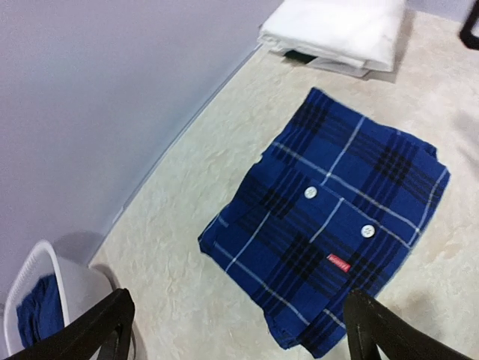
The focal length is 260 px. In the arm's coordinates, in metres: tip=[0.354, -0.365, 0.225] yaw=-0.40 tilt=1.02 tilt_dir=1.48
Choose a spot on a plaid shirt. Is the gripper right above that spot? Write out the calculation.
Plaid shirt: pixel (341, 178)
Spot straight below the gripper: (315, 303)
Gap right in the picture ≈ 0.046 m
Gap up in the picture ≈ 0.130 m
Picture right, in the arm's axes = (cos(yaw), sin(yaw)) = (cos(-0.40), sin(-0.40)) = (0.921, -0.389)
Picture up, in the arm's axes = (-sin(yaw), cos(yaw)) = (0.389, 0.921)
Move = gap right × picture right + gap up × picture up = 0.046 × (0.921, -0.389) + 0.130 × (0.389, 0.921) = (0.093, 0.102) m
New position = tip + move = (0.354, -0.365) + (0.093, 0.102) = (0.447, -0.263) m
Length of the move = √(0.093² + 0.102²) = 0.138 m
Lined up (within 0.02 m)? 0.138 ≥ 0.02, so no
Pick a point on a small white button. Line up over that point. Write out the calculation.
Small white button: pixel (368, 230)
Spot straight below the gripper: (315, 303)
Gap right in the picture ≈ 0.065 m
Gap up in the picture ≈ 0.068 m
Picture right, in the arm's axes = (cos(yaw), sin(yaw)) = (cos(-0.40), sin(-0.40)) = (0.921, -0.389)
Picture up, in the arm's axes = (-sin(yaw), cos(yaw)) = (0.389, 0.921)
Move = gap right × picture right + gap up × picture up = 0.065 × (0.921, -0.389) + 0.068 × (0.389, 0.921) = (0.086, 0.037) m
New position = tip + move = (0.354, -0.365) + (0.086, 0.037) = (0.440, -0.328) m
Length of the move = √(0.086² + 0.037²) = 0.094 m
Lined up to begin with (within 0.02 m)? 0.094 ≥ 0.02, so no
